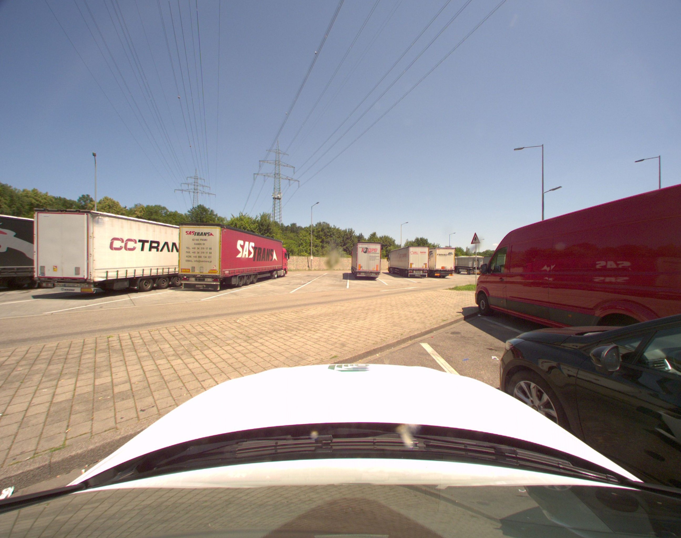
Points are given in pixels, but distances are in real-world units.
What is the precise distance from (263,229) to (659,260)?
150ft

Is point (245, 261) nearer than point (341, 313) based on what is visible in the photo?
No

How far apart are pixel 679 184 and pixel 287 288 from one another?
57.0 ft

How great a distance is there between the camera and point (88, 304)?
10711mm

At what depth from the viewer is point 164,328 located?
5717 millimetres

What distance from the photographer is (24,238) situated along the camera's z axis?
46.7 ft

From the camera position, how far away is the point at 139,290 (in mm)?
14355

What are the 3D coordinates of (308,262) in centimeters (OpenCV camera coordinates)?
(-702, -98, 4870)

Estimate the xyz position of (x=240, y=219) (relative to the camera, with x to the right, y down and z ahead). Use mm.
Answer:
(-18145, -8163, 44019)

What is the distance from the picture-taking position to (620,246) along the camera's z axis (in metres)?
3.74

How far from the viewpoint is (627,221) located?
3681mm

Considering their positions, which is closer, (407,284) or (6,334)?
(6,334)

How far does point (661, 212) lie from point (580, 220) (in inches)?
49.2

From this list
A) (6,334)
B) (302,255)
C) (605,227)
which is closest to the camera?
(605,227)

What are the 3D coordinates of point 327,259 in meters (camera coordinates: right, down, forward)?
(-3.68, -1.68, 52.13)

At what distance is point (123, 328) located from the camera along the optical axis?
6.33m

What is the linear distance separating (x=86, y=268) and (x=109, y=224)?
2275 mm

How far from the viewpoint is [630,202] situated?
3.65 m

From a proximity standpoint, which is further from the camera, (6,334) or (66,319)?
(66,319)

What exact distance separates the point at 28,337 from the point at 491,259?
38.1 ft

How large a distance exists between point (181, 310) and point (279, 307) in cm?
343

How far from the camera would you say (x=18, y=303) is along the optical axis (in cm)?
1080

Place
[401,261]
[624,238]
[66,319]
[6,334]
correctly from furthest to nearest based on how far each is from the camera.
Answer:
[401,261]
[66,319]
[6,334]
[624,238]
